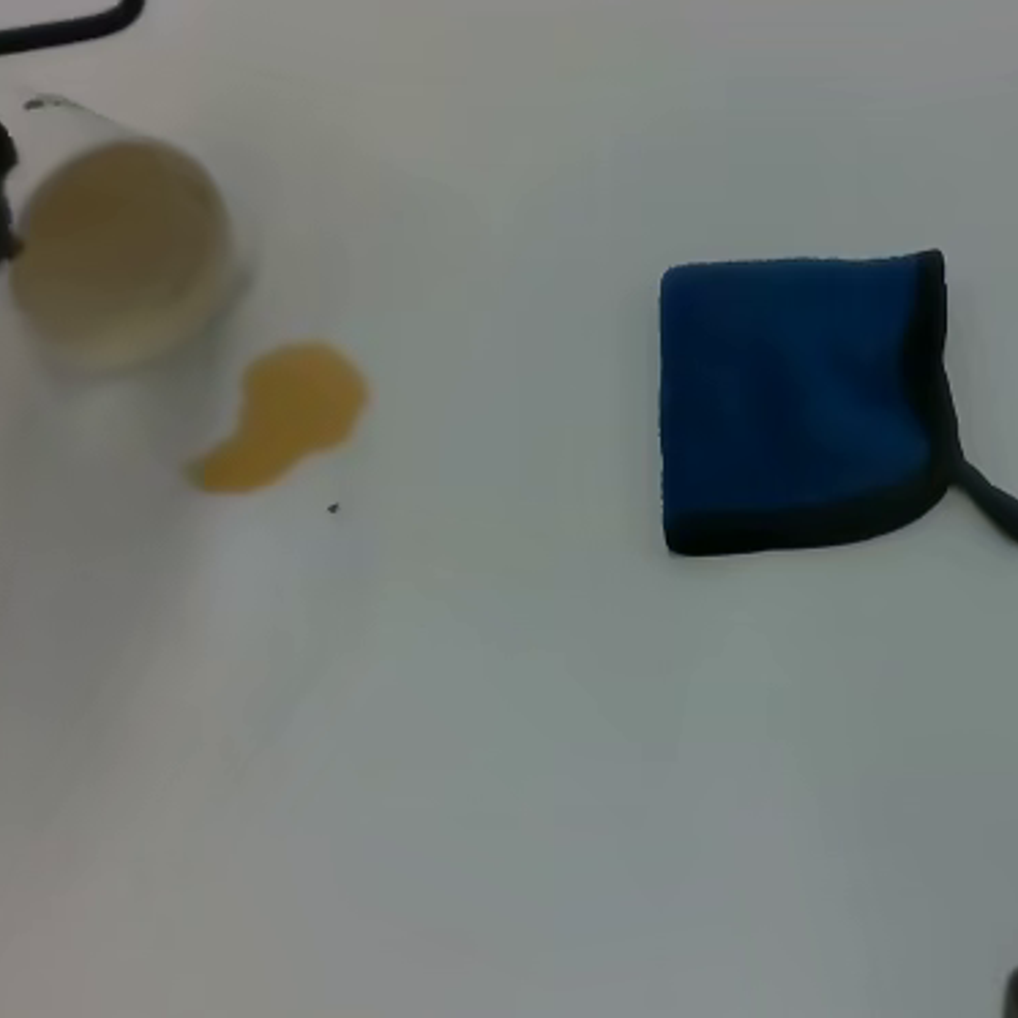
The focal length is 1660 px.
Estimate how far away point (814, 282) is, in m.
0.62
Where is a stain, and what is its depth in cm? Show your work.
Pixel: (287, 413)
Endpoints: (196, 462), (356, 367)
Apparent size = √((356 - 196)² + (462 - 367)²) = 186 px
Physical size ≈ 6.8 cm
Distance = focal length × physical size / apparent size = 1660 × 6.8 / 186 = 60.7 cm
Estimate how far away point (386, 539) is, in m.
0.59
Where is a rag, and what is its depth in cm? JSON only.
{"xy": [798, 402], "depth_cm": 59.6}
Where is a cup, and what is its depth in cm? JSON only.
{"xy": [118, 236], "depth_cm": 63.2}
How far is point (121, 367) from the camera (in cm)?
63.6
